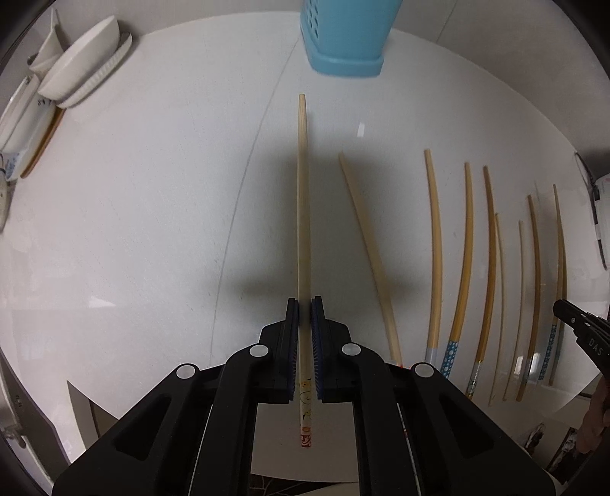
* **measured distance the spot at [289, 434] to the spot at [302, 306] (inches):** 3.9
* **range the spot at [493, 304] to the spot at [225, 76] (inches):** 12.0
* **the spot at [466, 195] camera range (inches):** 6.1
* **the spot at [225, 76] camera depth (inches):** 6.3
* **the spot at [348, 220] vs the spot at [302, 306] nearer:** spot at [302, 306]
